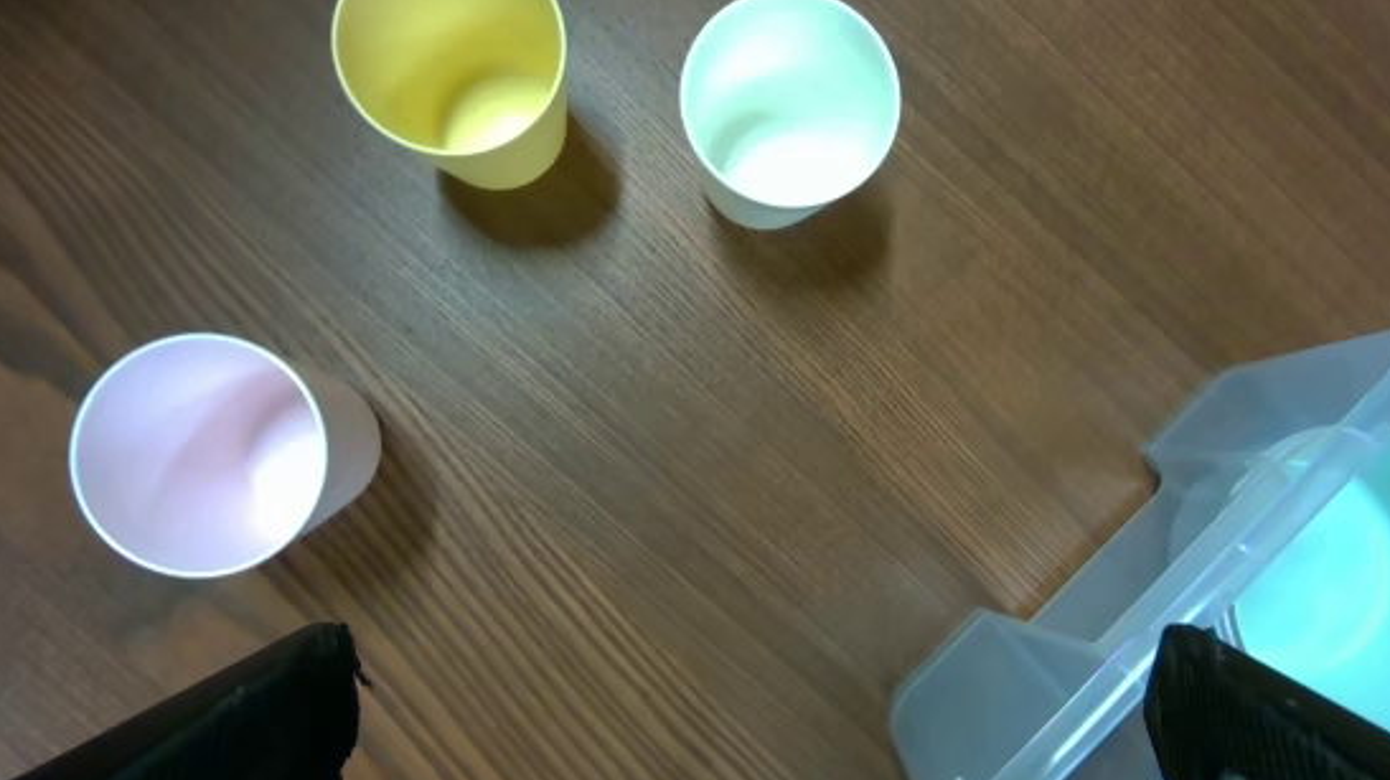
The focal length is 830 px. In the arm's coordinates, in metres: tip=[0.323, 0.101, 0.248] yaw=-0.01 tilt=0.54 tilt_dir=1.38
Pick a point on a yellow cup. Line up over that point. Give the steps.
Yellow cup: pixel (448, 26)
Spot straight below the gripper: (693, 495)
Error right in the picture ~ -0.099 m
Error up in the picture ~ 0.184 m
Picture right, in the arm's axes = (cos(yaw), sin(yaw)) = (cos(-0.01), sin(-0.01)) = (1.000, -0.010)
Picture up, in the arm's axes = (-sin(yaw), cos(yaw)) = (0.010, 1.000)
Move = error right * picture right + error up * picture up = -0.099 * (1.000, -0.010) + 0.184 * (0.010, 1.000) = (-0.097, 0.185) m
Goal = tip + move = (0.323, 0.101) + (-0.097, 0.185) = (0.226, 0.286) m
Distance to move = sqrt((-0.097)**2 + 0.185**2) = 0.209 m
Lined up before the move (within 0.02 m)? 0.209 >= 0.02, so no
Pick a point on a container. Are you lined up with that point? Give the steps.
Container: pixel (1020, 738)
Spot straight below the gripper: (693, 495)
Error right in the picture ~ 0.096 m
Error up in the picture ~ -0.064 m
Picture right, in the arm's axes = (cos(yaw), sin(yaw)) = (cos(-0.01), sin(-0.01)) = (1.000, -0.010)
Picture up, in the arm's axes = (-sin(yaw), cos(yaw)) = (0.010, 1.000)
Move = error right * picture right + error up * picture up = 0.096 * (1.000, -0.010) + (-0.064) * (0.010, 1.000) = (0.095, -0.065) m
Goal = tip + move = (0.323, 0.101) + (0.095, -0.065) = (0.418, 0.036) m
Distance to move = sqrt(0.095**2 + (-0.065)**2) = 0.115 m
Lined up (within 0.02 m)? 0.115 >= 0.02, so no
